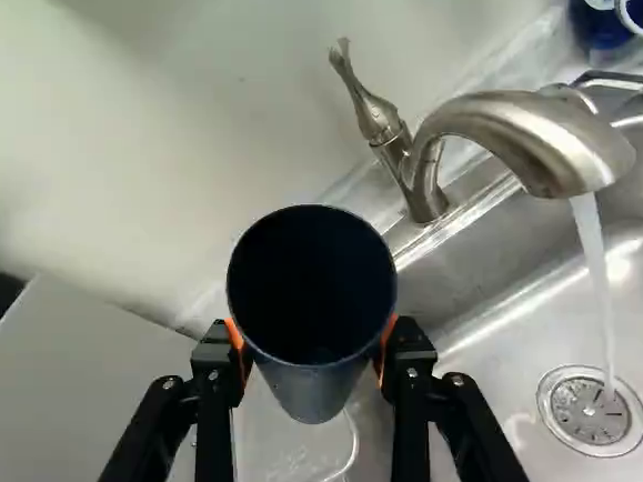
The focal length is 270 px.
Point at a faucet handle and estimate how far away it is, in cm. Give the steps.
Position in the image: (378, 116)
Edge pixels: (338, 39), (389, 140)
Apparent span = √((389 - 338)² + (140 - 39)²) = 113 px
True span ≈ 11.5 cm
Distance = focal length × true span / apparent span = 270 × 11.5 / 113 = 27.5 cm
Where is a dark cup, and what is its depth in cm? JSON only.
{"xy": [311, 280], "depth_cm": 18.3}
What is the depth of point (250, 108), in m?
0.367
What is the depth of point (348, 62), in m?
0.256
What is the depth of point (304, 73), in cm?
35.6
